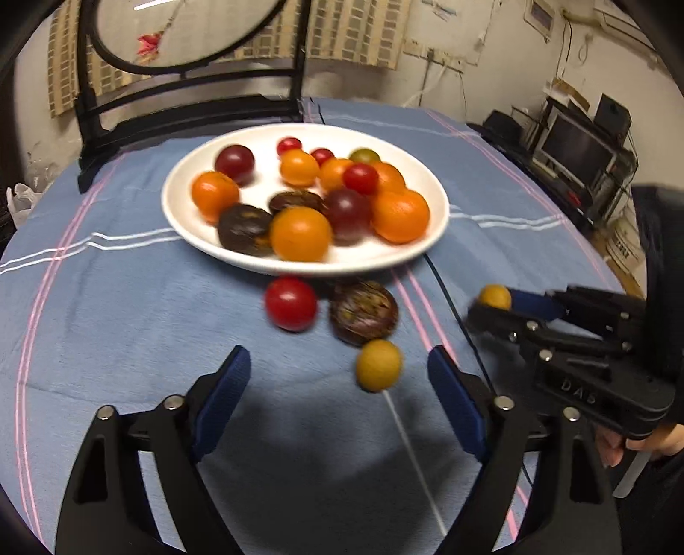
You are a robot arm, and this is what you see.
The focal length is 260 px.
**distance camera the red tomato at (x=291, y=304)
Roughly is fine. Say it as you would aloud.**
Fourteen centimetres.

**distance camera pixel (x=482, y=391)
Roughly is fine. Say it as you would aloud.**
Eight centimetres.

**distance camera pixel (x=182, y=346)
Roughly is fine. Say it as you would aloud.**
Thirteen centimetres.

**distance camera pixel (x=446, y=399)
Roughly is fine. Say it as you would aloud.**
Nine centimetres.

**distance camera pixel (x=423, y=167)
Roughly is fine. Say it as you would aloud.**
Twenty-six centimetres.

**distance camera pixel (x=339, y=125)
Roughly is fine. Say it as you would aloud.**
Forty-one centimetres.

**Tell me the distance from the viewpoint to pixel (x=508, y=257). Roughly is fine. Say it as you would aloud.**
Twenty-three centimetres.

